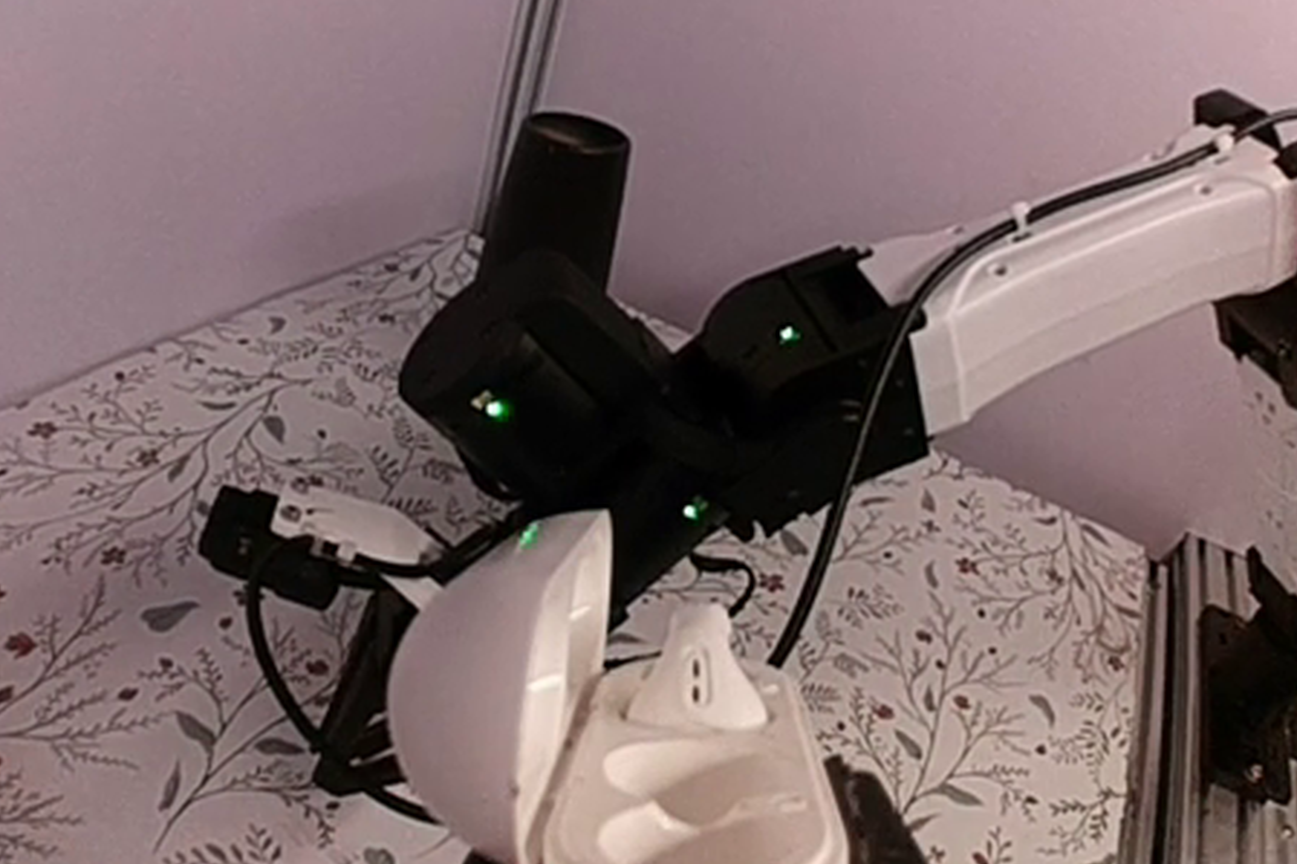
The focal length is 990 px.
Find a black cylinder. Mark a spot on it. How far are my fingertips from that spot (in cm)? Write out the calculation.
Where the fingertips would meet: at (693, 814), depth ≈ 9.4 cm
Black cylinder: at (567, 169), depth ≈ 59.0 cm
Ahead = object depth − fingertip depth = 59.0 − 9.4 = 49.6 cm
Right of the fingertips ≈ -7.5 cm
Down from the fingertips ≈ -14.1 cm
Straight-line distance = √(ahead² + right² + down²) = √(49.6² + (-7.5)² + (-14.1)²) = 52.1 cm
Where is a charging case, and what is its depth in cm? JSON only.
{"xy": [683, 836], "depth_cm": 7.0}
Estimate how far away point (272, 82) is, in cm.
65.2
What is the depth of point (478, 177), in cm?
95.9
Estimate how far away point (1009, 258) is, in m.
0.344
